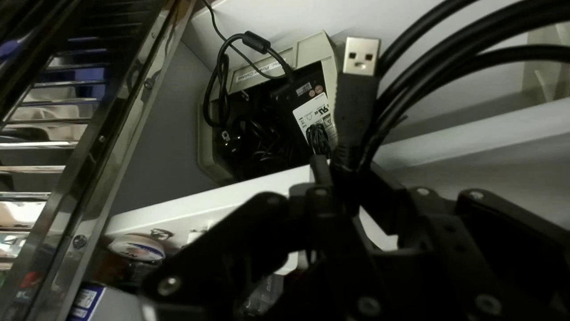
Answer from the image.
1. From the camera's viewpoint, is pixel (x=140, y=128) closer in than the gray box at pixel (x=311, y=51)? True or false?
true
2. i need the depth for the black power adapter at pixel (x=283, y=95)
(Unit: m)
0.407m
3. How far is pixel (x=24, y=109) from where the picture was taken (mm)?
355mm
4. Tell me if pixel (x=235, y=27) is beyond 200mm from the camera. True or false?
true
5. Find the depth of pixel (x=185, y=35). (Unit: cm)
48.7cm
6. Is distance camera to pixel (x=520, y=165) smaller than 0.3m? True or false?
true
